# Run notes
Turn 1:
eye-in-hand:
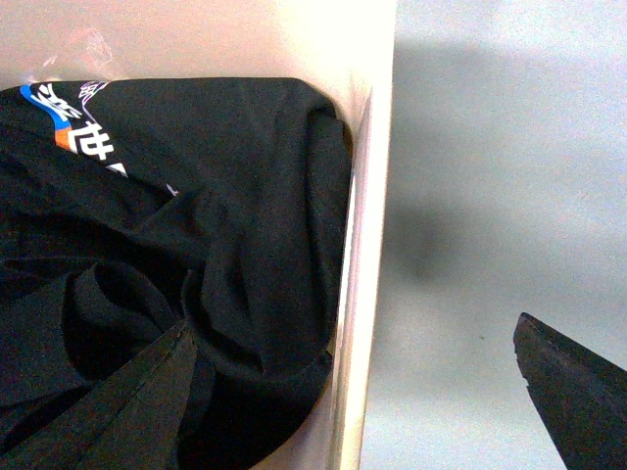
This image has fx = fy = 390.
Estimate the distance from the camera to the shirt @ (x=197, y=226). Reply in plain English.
Measured from the camera, the shirt @ (x=197, y=226) is 245 mm away.
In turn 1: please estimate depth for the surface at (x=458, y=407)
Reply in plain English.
The z-distance from the camera to the surface at (x=458, y=407) is 274 mm.
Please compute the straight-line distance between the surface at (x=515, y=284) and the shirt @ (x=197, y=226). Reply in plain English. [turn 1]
The vector from the surface at (x=515, y=284) to the shirt @ (x=197, y=226) has a length of 222 mm.
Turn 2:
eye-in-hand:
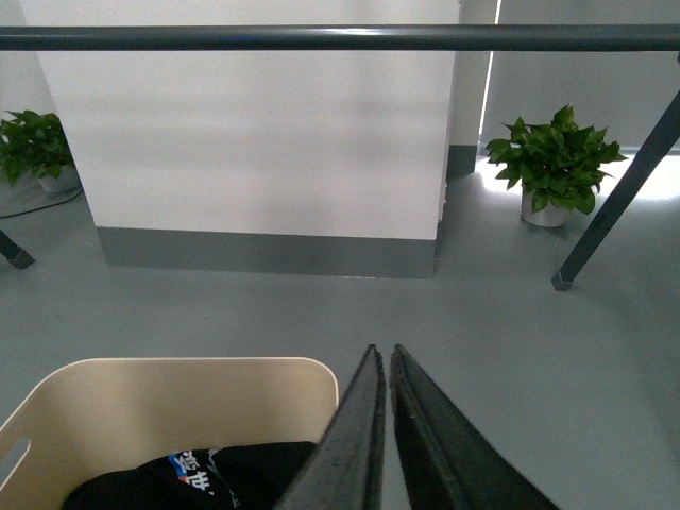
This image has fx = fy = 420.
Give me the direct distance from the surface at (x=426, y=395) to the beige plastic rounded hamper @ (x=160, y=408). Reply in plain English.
The vector from the surface at (x=426, y=395) to the beige plastic rounded hamper @ (x=160, y=408) has a length of 587 mm.
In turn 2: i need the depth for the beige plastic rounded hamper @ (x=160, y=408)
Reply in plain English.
The camera is separated from the beige plastic rounded hamper @ (x=160, y=408) by 574 mm.
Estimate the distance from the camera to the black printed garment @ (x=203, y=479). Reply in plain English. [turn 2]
From where the picture was taken, the black printed garment @ (x=203, y=479) is about 586 mm away.
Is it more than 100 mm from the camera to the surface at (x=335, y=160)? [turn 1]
yes
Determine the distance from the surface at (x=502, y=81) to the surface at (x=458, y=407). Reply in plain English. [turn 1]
The actual distance between the surface at (x=502, y=81) and the surface at (x=458, y=407) is close to 237 mm.
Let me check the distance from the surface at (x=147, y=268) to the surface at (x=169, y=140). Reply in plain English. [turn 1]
The Euclidean distance from the surface at (x=147, y=268) to the surface at (x=169, y=140) measures 83 mm.
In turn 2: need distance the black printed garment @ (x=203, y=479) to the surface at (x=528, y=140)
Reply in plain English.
The straight-line distance between the black printed garment @ (x=203, y=479) and the surface at (x=528, y=140) is 1220 mm.
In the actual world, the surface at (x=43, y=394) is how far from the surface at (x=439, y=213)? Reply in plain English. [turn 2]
The direct distance between the surface at (x=43, y=394) and the surface at (x=439, y=213) works out to 875 mm.
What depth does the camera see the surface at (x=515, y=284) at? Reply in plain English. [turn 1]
The camera depth at the surface at (x=515, y=284) is 274 mm.
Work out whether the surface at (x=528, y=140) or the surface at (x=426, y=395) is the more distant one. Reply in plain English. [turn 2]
Comparing the surface at (x=426, y=395) and the surface at (x=528, y=140), the more distant object is the surface at (x=528, y=140).
